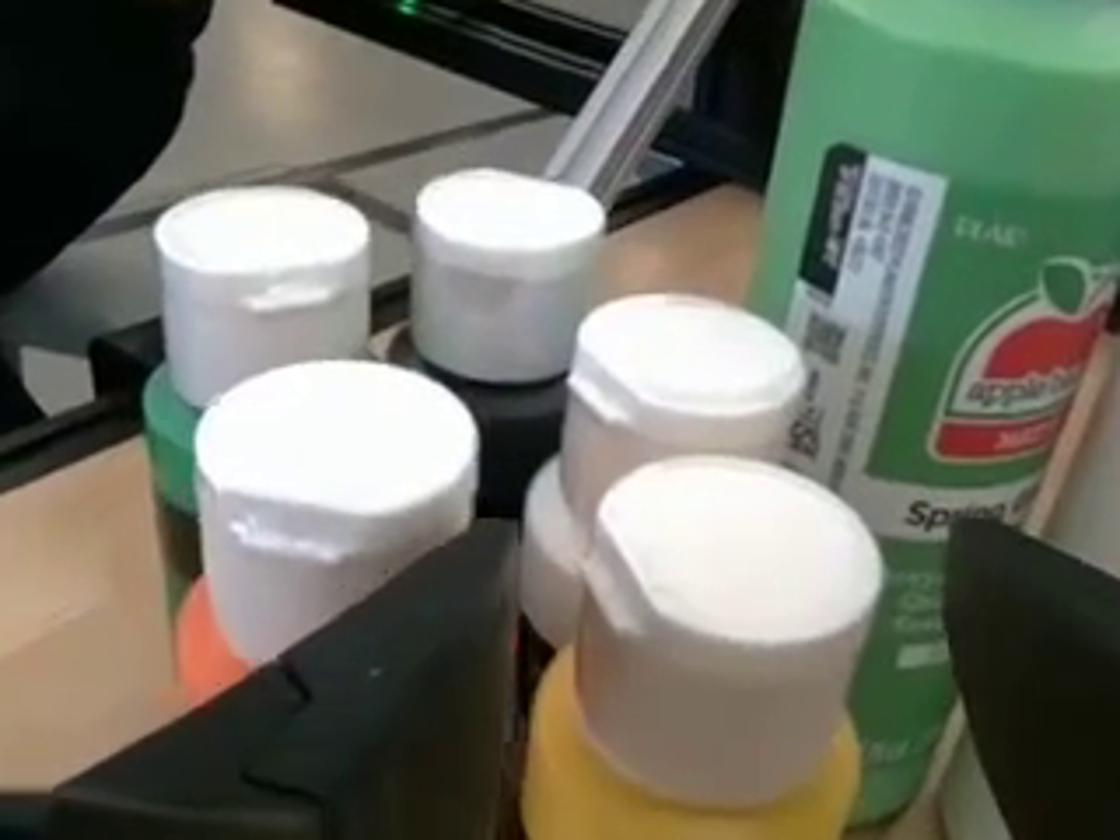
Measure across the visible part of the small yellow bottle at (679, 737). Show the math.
Actual span: about 3.2 cm
Endpoints: (538, 708), (860, 775)
Span in pixels = sqrt((860 - 538)^2 + (775 - 708)^2) = 329 px
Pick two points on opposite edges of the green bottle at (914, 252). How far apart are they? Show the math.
Actual span: about 4.5 cm
Endpoints: (771, 197), (1101, 325)
Span in pixels = sqrt((1101 - 771)^2 + (325 - 197)^2) = 354 px
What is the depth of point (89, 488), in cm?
24.9
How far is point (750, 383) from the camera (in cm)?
12.7
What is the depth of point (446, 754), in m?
0.079
